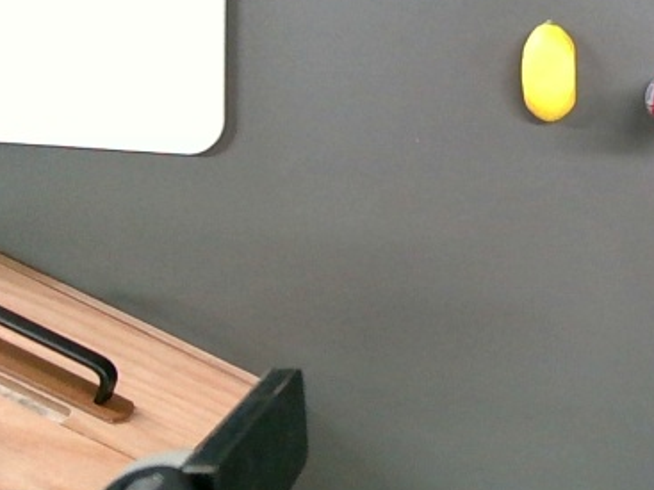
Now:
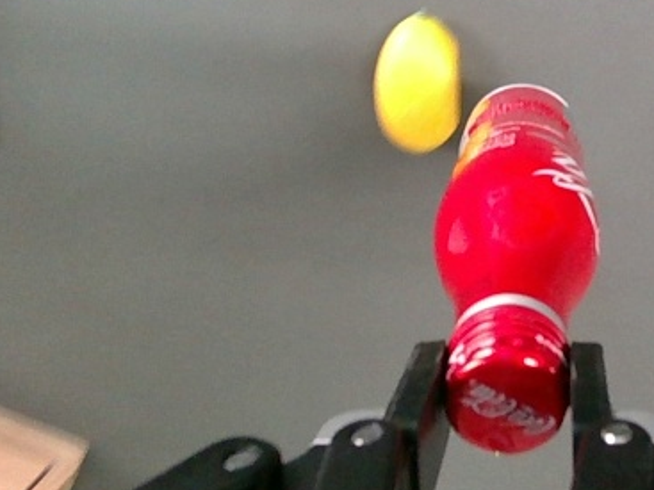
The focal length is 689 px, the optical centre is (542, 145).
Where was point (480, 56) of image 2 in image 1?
[587, 55]
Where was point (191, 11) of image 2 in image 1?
[383, 29]
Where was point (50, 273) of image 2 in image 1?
[265, 230]
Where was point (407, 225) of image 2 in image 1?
[532, 186]
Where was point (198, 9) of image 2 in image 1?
[388, 28]
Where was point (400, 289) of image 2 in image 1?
[526, 238]
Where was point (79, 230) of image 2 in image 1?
[289, 195]
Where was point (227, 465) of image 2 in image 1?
on the gripper
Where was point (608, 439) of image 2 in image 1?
on the gripper
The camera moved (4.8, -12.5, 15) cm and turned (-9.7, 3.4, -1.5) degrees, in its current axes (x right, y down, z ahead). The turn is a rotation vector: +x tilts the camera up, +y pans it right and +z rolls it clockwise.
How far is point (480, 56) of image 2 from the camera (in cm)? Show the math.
Match in image 1: (587, 55)
Lens distortion: small
Without the rotation = (587, 55) rotated by (9.7, -3.4, 1.5) degrees = (551, -66)
Disparity in y = -66 - 56 = -122 px
Pixels from centre = -66 - 145 = -211 px
Depth = (focal length * move down - pixels from centre * move ahead) / disparity = (689 * (-12.5) - (-211) * 15) / (-122) = (-8612.5 - (-3165)) / (-122) = -5447.5 / (-122) = 44.7 cm
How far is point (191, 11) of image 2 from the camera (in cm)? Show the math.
Match in image 1: (383, 29)
Lens distortion: small
Without the rotation = (383, 29) rotated by (9.7, -3.4, 1.5) degrees = (336, -104)
Disparity in x = 336 - 191 = 145 px
Pixels from centre = 336 - 542 = -206 px
Depth = (focal length * move right - pixels from centre * move ahead) / disparity = (689 * 4.8 - (-206) * 15) / 145 = (3307.2 - (-3090)) / 145 = 6397.2 / 145 = 44.1 cm
